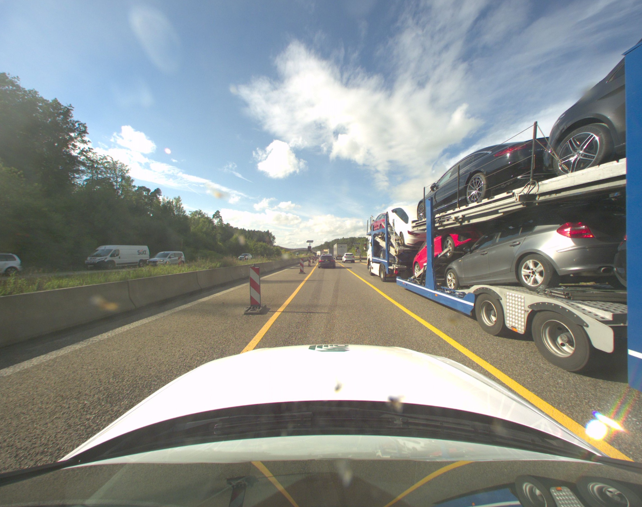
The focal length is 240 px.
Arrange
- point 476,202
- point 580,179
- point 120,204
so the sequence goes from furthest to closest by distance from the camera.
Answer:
point 120,204 > point 476,202 > point 580,179

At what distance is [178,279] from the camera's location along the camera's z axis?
9.21 m

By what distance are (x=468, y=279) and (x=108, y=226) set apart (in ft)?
124

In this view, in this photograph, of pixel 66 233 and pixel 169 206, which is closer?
pixel 66 233

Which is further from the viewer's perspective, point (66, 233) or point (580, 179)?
point (66, 233)

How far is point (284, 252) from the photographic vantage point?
39.1m

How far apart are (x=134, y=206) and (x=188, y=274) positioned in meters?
71.7

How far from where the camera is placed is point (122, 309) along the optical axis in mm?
6539

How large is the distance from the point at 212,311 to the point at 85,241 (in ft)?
103

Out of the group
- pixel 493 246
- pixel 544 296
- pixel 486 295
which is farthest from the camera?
pixel 493 246

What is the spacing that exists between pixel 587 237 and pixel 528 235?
1032mm

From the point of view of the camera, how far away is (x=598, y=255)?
10.3 feet

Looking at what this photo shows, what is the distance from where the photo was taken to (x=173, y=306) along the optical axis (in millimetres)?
7101

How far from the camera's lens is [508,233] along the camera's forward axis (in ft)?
15.9

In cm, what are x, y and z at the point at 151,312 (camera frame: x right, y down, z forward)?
(-436, 151, 638)

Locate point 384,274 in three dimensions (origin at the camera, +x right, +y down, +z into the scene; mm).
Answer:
(3485, 1122, 13357)

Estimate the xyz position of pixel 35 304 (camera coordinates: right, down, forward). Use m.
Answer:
(-5.47, 0.96, 4.79)

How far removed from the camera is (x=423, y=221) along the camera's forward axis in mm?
8039

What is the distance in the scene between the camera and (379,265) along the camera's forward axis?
14.1 metres

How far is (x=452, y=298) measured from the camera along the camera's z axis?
5841 mm

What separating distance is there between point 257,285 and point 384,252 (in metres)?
9.26

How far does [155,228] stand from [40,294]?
42798mm

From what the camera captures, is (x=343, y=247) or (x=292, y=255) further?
(x=343, y=247)
